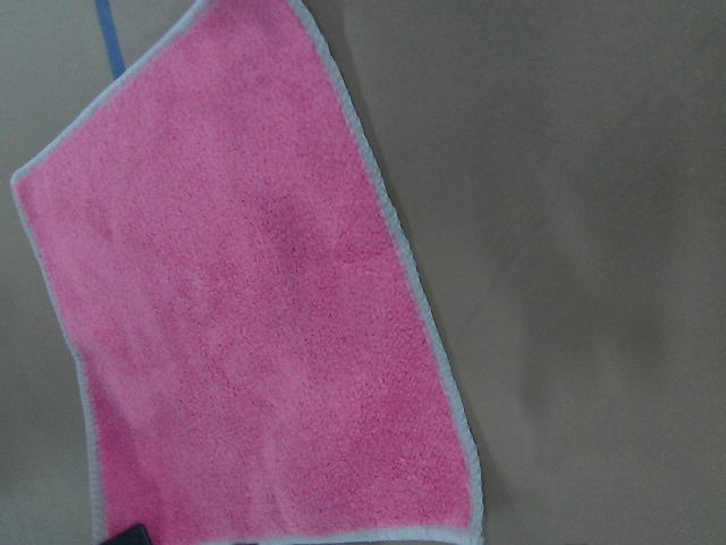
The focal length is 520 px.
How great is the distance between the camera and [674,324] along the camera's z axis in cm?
16.1

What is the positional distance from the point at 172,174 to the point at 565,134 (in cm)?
17.8

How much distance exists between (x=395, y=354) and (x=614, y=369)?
7.9cm

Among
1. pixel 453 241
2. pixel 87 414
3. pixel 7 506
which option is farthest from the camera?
pixel 7 506

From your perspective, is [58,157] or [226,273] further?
[58,157]

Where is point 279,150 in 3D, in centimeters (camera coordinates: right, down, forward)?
(-3.5, -5.1, 22.0)

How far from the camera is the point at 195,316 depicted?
26.1 centimetres

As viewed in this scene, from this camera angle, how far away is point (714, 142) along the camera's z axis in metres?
0.15

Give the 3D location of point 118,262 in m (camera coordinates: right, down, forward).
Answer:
(-0.133, -0.004, 0.285)

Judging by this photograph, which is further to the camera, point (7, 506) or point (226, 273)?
point (7, 506)

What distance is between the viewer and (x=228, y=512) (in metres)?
0.28

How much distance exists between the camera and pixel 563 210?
0.560ft

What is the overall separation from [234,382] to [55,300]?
0.491 ft

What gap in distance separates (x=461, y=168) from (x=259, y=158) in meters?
0.09

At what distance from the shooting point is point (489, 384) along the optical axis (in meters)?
0.19

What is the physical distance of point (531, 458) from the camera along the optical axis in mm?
191

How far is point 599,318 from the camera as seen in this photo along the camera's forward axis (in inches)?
6.75

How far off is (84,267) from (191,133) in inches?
4.68

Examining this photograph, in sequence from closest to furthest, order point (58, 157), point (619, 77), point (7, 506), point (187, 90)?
point (619, 77), point (187, 90), point (58, 157), point (7, 506)

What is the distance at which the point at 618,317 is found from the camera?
16.8cm

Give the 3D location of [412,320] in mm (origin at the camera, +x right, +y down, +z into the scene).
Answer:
(19, 20, 204)

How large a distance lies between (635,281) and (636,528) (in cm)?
8.5

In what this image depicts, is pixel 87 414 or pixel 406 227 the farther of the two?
pixel 87 414
